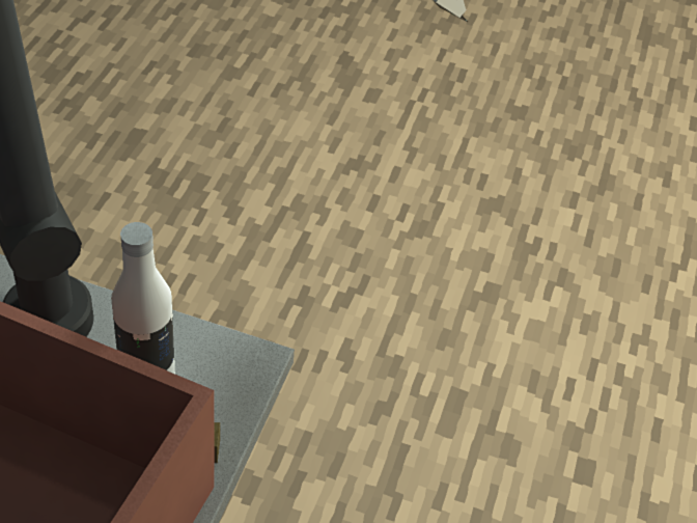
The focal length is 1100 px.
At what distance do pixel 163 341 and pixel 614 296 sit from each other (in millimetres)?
1366

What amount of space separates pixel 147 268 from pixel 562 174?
1.620m

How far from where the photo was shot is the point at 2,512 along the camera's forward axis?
108.7cm

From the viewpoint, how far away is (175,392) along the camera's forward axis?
100.8 centimetres

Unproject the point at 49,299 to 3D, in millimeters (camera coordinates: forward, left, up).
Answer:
(1182, 321, -41)

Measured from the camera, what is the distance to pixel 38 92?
2549 millimetres

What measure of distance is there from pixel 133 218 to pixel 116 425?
4.125 feet

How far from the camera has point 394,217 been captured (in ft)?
7.806

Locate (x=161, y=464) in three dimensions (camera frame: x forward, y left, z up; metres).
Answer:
(0.948, 0.161, -0.174)

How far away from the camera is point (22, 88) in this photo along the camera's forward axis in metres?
0.980

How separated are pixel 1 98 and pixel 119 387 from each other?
0.287 meters

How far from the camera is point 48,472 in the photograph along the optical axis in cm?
112.1

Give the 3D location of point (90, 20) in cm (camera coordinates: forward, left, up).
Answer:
(274.9, 64.3, 60.2)

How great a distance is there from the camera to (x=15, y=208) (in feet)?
3.525

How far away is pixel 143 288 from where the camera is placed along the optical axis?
1.076 metres

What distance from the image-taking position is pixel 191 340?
1.253 m
